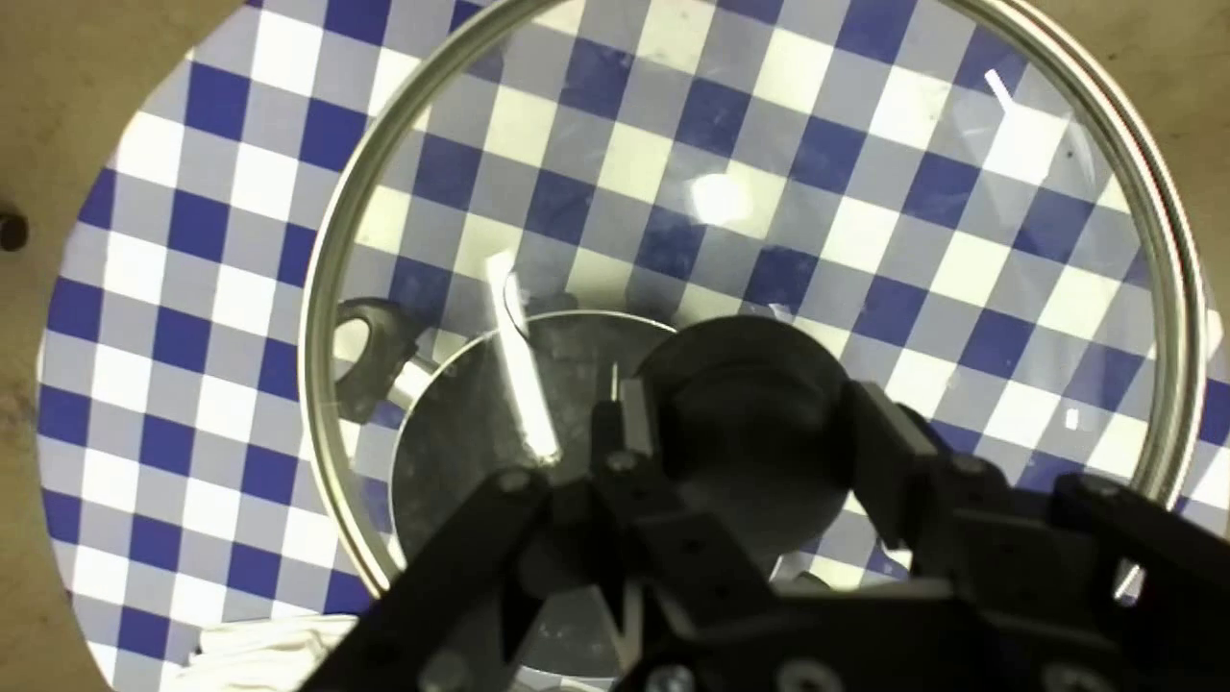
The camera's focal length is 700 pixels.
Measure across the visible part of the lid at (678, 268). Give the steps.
True size ~ 23.8 cm
Edges: (305, 310), (1181, 213)
Size in the image = sqrt((1181 - 305)**2 + (310 - 213)**2) = 881 px
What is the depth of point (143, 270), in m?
0.509
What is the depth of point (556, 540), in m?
0.115
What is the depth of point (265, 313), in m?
0.514
